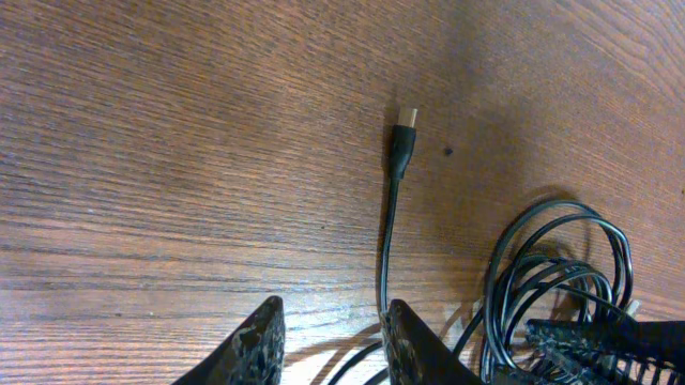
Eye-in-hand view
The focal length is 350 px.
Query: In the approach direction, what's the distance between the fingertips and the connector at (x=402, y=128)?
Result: Around 2.8 inches to go.
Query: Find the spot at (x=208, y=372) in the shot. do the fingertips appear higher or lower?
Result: The fingertips are higher in the shot.
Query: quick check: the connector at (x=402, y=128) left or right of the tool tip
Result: The connector at (x=402, y=128)? right.
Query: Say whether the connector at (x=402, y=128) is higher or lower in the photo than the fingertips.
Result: In the photo, the connector at (x=402, y=128) appears higher than the fingertips.
